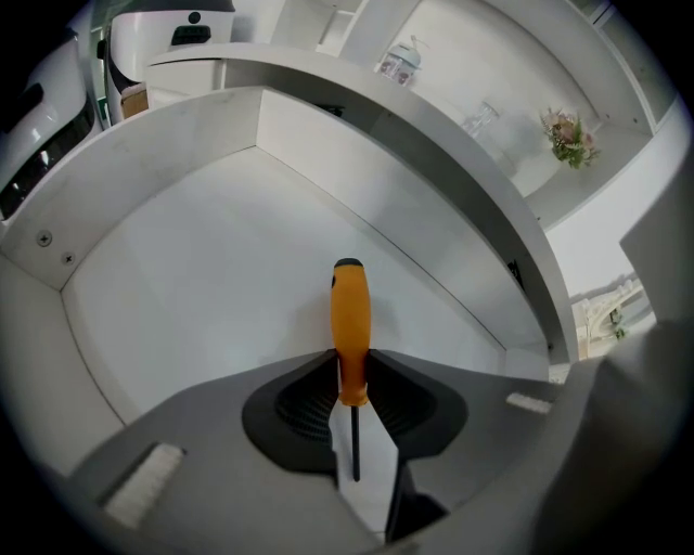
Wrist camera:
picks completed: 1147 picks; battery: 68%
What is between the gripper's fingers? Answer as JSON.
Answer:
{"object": "screwdriver", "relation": "between", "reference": "gripper fingers"}
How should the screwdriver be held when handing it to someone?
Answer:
Handle towards them, tip pointing away.
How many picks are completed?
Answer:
1147 picks
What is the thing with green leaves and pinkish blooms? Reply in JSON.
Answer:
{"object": "flowers"}
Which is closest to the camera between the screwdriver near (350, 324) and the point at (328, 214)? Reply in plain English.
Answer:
Between the screwdriver near (350, 324) and the point at (328, 214), the one more in the foreground is the screwdriver near (350, 324).
